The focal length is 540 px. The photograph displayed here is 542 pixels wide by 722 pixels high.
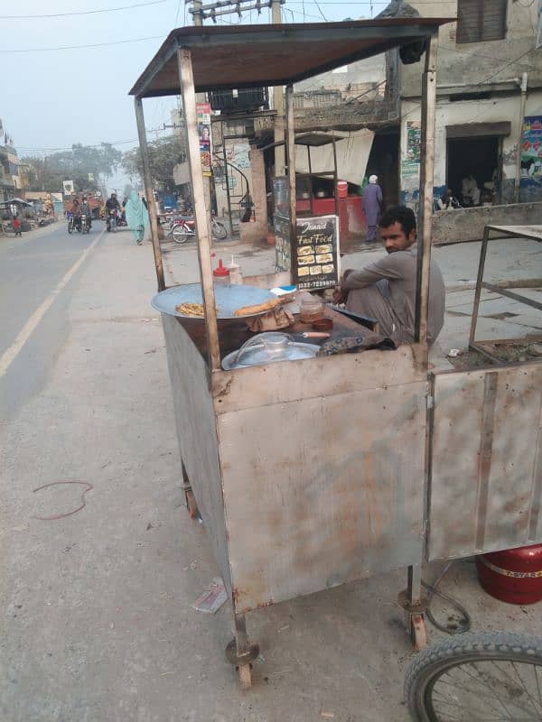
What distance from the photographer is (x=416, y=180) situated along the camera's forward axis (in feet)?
49.9

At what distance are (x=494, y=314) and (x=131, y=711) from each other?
20.2 ft

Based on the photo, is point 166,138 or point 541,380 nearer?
point 541,380

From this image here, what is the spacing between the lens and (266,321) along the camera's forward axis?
2639mm

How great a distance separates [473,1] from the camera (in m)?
14.2

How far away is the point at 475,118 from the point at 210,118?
7.46 m

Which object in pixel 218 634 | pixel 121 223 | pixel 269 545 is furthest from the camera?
pixel 121 223

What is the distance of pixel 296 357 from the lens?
2.13 m

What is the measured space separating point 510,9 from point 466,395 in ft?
53.1

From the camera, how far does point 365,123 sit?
587 inches

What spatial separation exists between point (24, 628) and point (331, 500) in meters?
1.55

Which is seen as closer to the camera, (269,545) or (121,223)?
(269,545)

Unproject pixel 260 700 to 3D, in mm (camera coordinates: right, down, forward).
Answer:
(-39, 1271, 2031)

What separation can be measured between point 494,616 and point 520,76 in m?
15.9

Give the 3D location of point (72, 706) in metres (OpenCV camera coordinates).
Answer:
(-0.75, 1.30, 2.05)

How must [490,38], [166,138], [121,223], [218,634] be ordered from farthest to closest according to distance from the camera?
[166,138] > [121,223] > [490,38] > [218,634]

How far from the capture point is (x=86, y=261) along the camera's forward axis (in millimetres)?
15711

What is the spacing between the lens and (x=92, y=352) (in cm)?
647

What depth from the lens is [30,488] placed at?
3.60 metres

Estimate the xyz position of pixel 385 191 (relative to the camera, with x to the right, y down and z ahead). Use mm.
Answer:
(3792, -5621, 18031)

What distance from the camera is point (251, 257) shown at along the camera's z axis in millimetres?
14320

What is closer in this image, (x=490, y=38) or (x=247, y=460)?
(x=247, y=460)

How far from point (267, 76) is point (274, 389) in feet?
6.53
